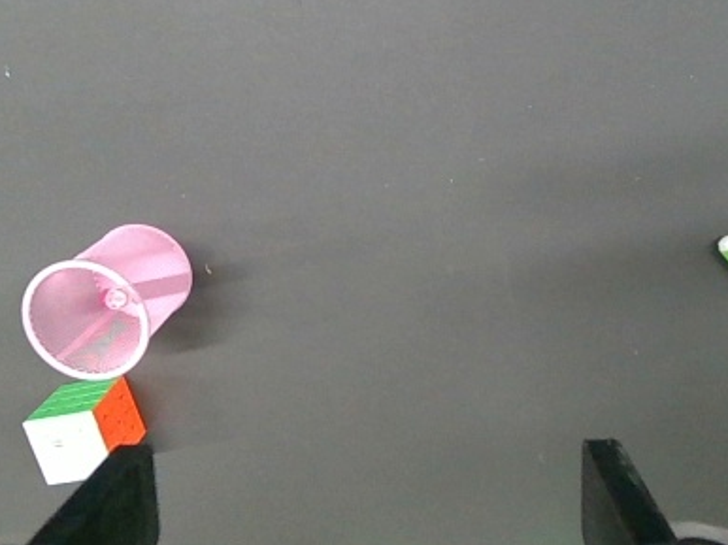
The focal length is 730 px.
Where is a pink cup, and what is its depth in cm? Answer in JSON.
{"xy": [95, 308], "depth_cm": 56.9}
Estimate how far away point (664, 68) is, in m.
0.522
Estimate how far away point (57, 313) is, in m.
0.533
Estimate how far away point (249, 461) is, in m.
0.636
